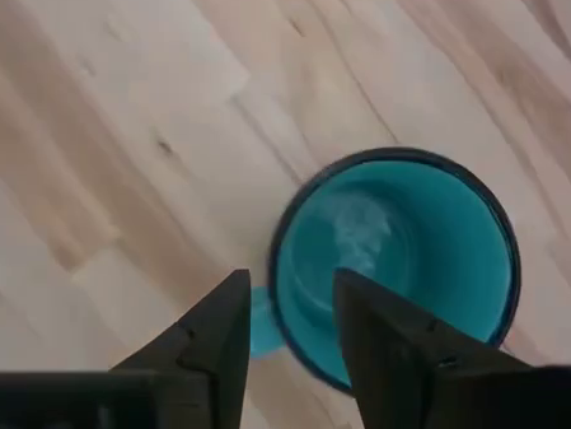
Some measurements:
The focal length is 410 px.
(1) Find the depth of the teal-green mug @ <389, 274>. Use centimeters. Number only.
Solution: 27.6
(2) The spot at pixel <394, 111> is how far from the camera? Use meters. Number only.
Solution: 0.283
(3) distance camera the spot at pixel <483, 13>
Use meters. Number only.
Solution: 0.287
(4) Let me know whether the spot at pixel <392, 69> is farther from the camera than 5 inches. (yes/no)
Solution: Yes
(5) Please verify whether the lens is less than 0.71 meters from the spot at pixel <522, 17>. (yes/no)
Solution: Yes
